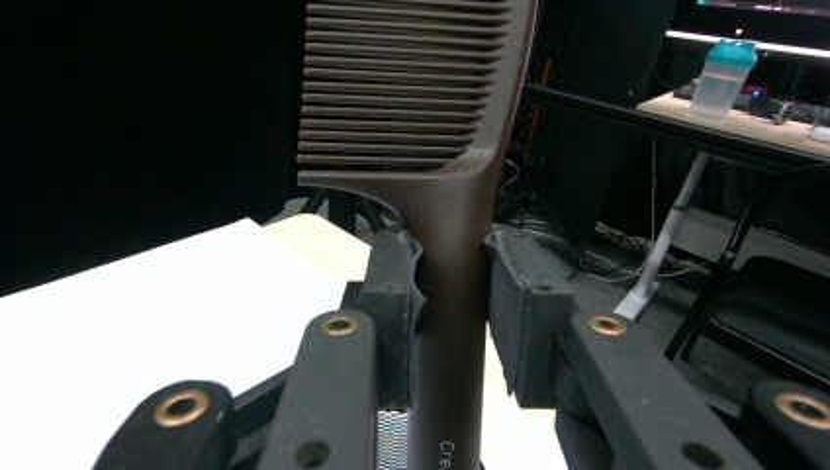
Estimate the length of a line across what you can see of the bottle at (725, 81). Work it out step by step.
Actual size: about 8.2 cm
Edges: (703, 69), (739, 89)
Size in pixels = sqrt((739 - 703)^2 + (89 - 69)^2) = 41 px
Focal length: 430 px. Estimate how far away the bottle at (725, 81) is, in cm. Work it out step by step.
Depth = focal length * actual size / size in pixels = 430 * 8.2 / 41 = 86.0 cm
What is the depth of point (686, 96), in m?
1.090
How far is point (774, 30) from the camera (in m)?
1.116
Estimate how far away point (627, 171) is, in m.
1.634
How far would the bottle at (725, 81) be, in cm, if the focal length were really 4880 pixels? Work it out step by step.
Depth = focal length * actual size / size in pixels = 4880 * 8.2 / 41 = 976.0 cm
